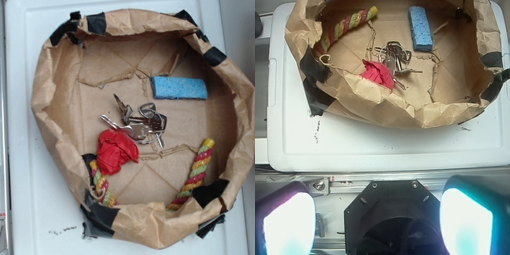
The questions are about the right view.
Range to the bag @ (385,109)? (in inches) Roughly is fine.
8 inches.

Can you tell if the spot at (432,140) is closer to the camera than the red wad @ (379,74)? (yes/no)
No.

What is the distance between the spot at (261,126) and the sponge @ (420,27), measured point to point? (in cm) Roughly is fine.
31 centimetres.

